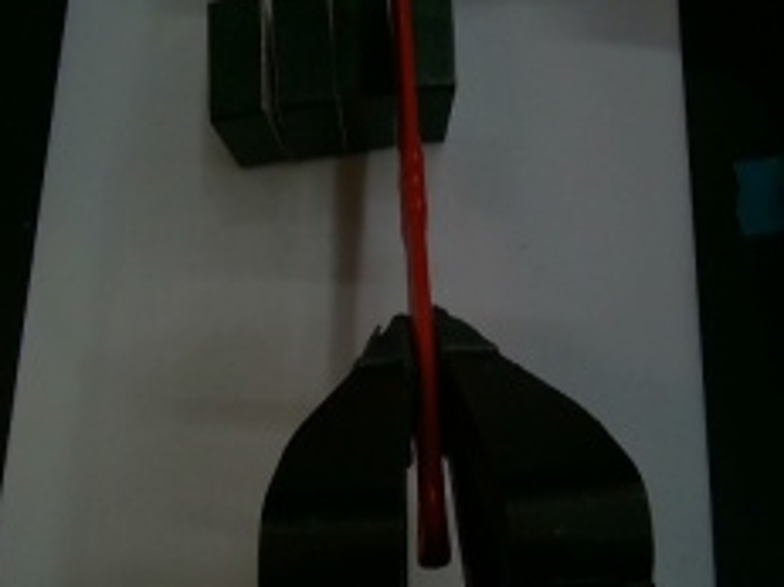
Depth estimate for the white cutting board, please. Answer in a sentence.
=> It's roughly 8.2 inches from the lens.
Tell me the width of the block at (239,52) in the real world. Tell me briefly.
=> roughly 0.8 inches
